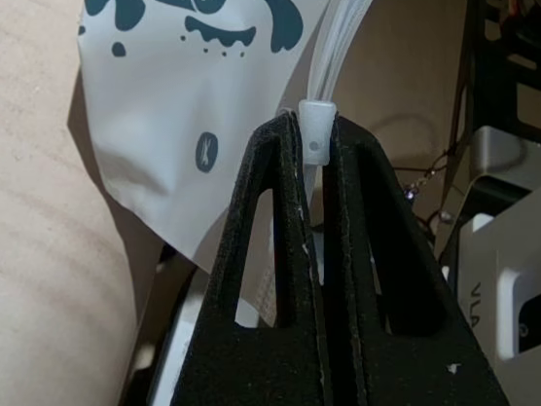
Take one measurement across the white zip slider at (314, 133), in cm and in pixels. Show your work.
Physical size ≈ 1.2 cm
Endpoints: (312, 165), (318, 101)
Size in pixels = √((318 - 312)² + (165 - 101)²) = 64 px
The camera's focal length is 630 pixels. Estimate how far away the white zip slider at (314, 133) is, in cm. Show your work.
Depth = focal length × physical size / size in pixels = 630 × 1.2 / 64 = 11.8 cm
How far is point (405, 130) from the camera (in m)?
1.29
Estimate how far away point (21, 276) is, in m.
0.18
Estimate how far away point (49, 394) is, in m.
0.17
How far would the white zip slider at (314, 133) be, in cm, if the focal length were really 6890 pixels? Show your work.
Depth = focal length × physical size / size in pixels = 6890 × 1.2 / 64 = 129.2 cm
